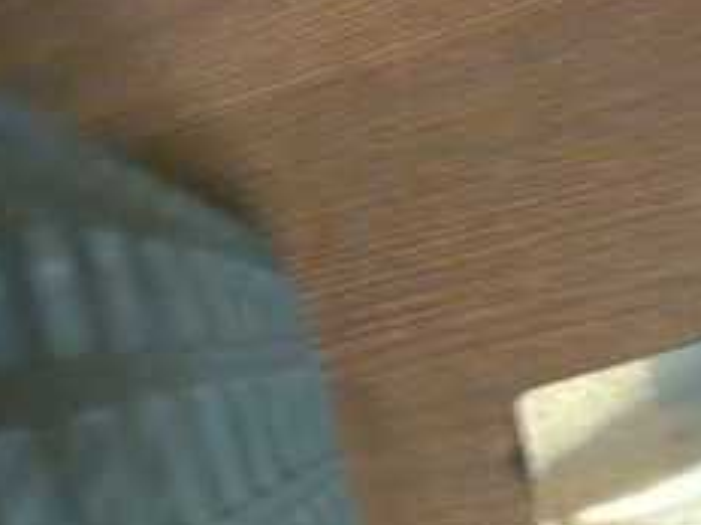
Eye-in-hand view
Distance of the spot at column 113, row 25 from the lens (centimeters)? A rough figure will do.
37
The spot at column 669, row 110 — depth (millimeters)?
312
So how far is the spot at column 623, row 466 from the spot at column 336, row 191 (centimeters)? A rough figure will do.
13
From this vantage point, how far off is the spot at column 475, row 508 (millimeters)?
325
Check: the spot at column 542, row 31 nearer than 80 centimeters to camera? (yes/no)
yes
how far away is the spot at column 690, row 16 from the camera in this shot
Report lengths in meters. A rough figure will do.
0.31
